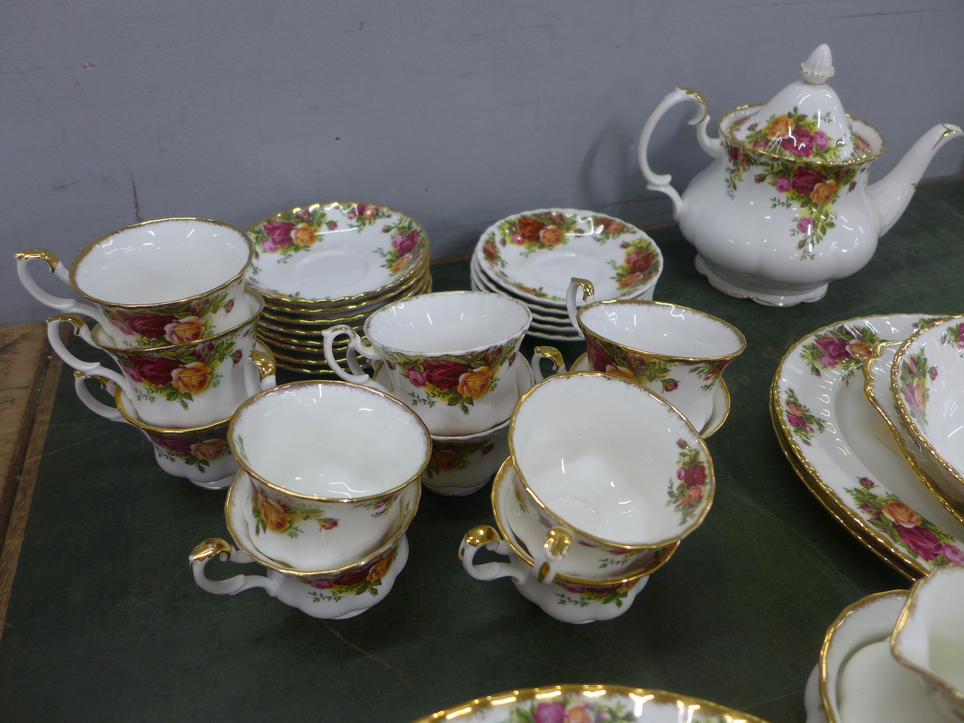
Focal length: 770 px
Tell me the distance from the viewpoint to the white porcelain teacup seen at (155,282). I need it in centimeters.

Approximately 42.8 cm.

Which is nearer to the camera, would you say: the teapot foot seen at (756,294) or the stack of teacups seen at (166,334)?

The stack of teacups, by the look of it.

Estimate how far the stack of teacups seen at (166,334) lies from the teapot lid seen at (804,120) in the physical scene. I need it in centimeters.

The distance is about 40.3 cm.

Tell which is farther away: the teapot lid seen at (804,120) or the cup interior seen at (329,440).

The teapot lid lies farther out.

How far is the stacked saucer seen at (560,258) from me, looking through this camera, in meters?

Somewhere near 0.558 m.

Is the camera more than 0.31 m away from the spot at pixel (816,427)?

Yes.

